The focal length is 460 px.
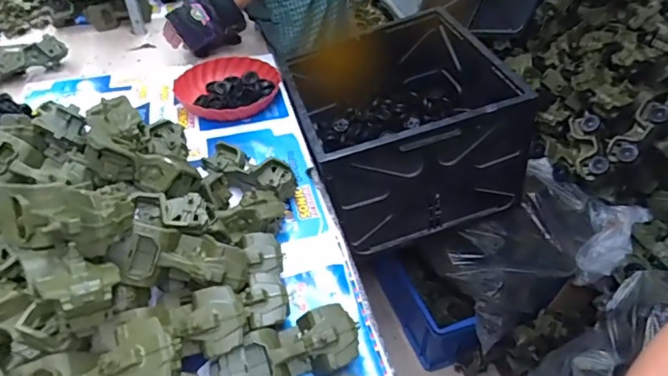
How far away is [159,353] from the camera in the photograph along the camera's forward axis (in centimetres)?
47.4

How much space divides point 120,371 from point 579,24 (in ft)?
4.704

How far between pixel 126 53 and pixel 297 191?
78.9 centimetres

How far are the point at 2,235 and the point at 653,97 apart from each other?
1253 millimetres

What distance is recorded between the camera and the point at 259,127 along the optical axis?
1020mm

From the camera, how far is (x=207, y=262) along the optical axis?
58.5 centimetres

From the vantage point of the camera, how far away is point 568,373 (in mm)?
912

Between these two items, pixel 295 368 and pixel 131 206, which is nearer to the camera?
pixel 131 206

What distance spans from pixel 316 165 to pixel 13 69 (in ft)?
2.809

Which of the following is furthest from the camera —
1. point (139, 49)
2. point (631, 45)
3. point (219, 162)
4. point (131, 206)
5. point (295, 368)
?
point (139, 49)

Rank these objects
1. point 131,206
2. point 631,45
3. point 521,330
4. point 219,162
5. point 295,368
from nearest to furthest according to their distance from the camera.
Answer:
1. point 131,206
2. point 295,368
3. point 219,162
4. point 631,45
5. point 521,330

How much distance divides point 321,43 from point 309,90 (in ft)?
0.430

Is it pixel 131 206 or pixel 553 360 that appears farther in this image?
pixel 553 360

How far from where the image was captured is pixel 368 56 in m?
1.226

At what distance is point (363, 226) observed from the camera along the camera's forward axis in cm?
99.1

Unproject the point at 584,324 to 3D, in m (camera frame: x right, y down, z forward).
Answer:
(0.631, 0.343, 1.147)

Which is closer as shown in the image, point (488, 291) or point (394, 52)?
point (488, 291)

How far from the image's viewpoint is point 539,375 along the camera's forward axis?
1.071 m

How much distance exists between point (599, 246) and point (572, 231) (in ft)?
0.219

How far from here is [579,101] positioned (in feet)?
3.808

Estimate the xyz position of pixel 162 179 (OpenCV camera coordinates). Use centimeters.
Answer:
(-26.5, -1.3, 70.5)

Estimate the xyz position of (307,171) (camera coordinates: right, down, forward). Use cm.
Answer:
(-5.2, -3.3, 89.7)

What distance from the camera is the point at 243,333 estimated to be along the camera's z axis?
0.555 metres
